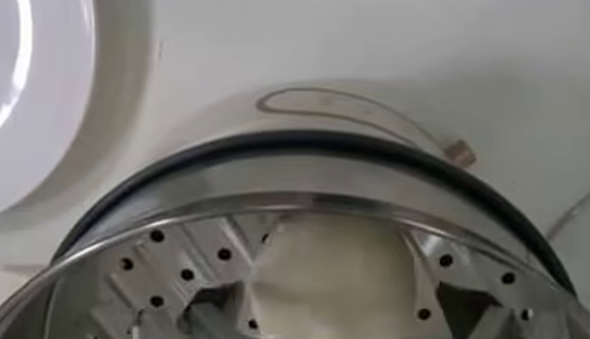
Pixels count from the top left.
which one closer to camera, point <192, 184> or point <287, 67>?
point <192, 184>
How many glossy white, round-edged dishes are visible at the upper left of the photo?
One.
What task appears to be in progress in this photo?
It appears that a pale item is being placed in or removed from a metal steamer.
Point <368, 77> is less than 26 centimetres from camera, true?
Nope
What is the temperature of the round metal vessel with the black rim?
The temperature of the vessel cannot be determined from the photo.
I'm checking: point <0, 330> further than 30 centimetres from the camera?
Nope
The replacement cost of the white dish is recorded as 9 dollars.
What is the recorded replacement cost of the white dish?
9 dollars.
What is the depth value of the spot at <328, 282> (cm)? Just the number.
23.6
